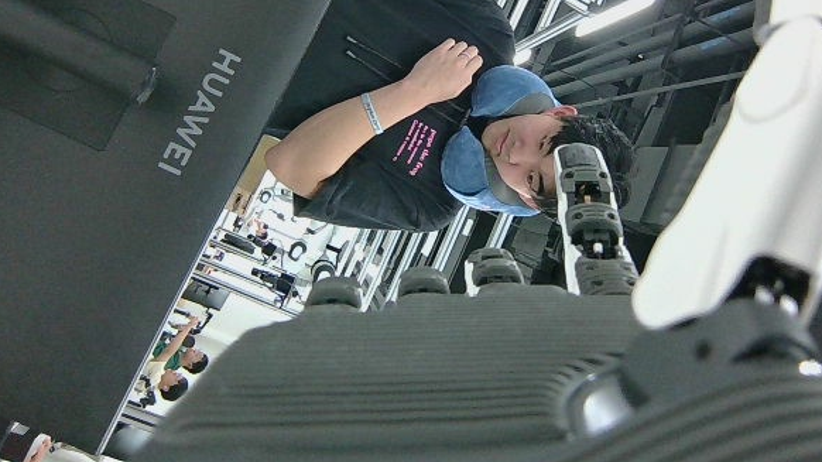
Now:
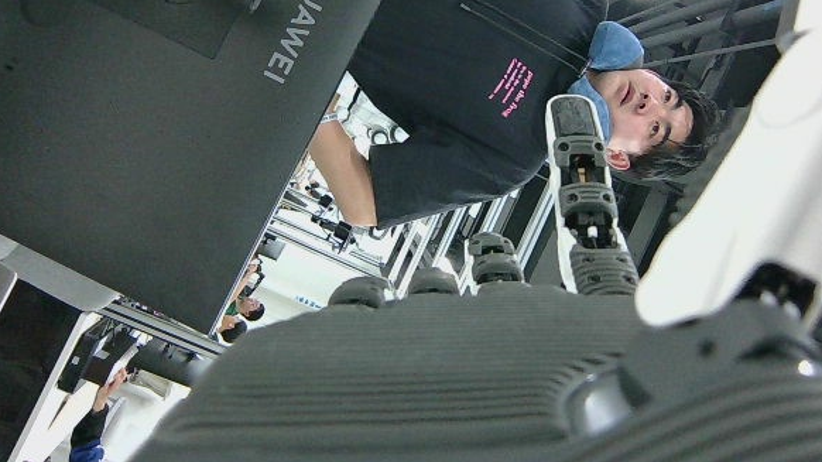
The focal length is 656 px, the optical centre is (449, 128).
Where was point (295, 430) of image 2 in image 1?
on the gripper
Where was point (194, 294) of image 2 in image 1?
[78, 411]
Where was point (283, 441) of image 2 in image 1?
on the gripper
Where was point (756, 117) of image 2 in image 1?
on the gripper
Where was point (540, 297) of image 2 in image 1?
on the gripper
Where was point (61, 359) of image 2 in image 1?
out of view
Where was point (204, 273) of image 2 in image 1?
[90, 386]
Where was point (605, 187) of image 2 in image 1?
moved
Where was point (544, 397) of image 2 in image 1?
on the gripper
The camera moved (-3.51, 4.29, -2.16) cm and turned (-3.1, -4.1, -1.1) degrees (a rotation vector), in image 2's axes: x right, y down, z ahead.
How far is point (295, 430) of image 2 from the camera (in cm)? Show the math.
In image 1: it moves with the camera, so can't triangulate
Depth ≈ 7.4 cm
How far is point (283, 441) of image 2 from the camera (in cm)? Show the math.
In image 1: it moves with the camera, so can't triangulate
Depth ≈ 7.3 cm
